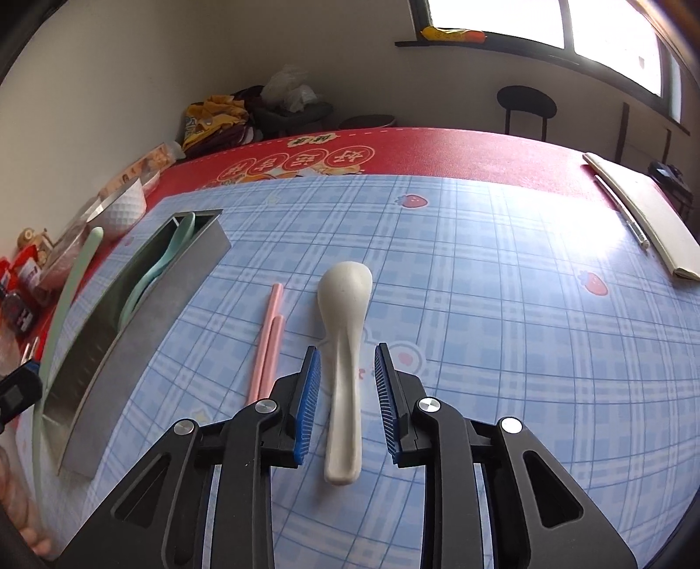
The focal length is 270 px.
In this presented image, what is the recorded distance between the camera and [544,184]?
0.236 meters

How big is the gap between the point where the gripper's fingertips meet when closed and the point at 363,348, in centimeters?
2.8

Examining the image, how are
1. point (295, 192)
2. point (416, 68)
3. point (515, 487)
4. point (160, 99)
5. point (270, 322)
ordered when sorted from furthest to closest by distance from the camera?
point (416, 68)
point (160, 99)
point (295, 192)
point (270, 322)
point (515, 487)

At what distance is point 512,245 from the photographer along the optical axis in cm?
18.4

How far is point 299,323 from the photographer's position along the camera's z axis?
0.176 m

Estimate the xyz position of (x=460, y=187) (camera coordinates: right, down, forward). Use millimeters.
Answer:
(120, -107, 249)

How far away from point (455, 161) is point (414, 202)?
0.391 ft

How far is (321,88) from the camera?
0.957m

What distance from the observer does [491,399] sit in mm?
118

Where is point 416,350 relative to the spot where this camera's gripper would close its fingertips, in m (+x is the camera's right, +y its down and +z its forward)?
(0.039, -0.003, 0.018)

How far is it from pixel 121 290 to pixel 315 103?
3.336ft

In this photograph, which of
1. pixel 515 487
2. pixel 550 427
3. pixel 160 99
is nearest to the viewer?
pixel 515 487

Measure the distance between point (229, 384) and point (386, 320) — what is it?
0.108m

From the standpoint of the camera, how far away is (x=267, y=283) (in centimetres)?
20.8

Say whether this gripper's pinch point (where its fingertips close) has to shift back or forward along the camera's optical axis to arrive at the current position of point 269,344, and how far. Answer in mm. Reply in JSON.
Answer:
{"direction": "forward", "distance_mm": 33}

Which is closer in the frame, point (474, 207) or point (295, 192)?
point (474, 207)

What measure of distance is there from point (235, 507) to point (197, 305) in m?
0.200

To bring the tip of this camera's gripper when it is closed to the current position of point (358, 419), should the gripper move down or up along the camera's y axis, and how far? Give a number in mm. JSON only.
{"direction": "down", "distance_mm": 26}

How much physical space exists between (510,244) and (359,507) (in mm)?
208

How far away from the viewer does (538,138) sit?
29.95 inches

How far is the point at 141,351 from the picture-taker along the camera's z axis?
0.549 ft

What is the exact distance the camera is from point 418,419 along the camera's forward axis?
0.245 ft

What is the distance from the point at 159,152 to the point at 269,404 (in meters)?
0.903

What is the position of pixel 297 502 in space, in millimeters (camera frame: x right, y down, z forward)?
(-24, 105, 102)

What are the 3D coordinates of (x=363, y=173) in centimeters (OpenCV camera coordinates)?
(2.2, -14.1, 30.4)

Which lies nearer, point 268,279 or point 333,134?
point 268,279

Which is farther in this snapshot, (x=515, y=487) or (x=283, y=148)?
(x=283, y=148)
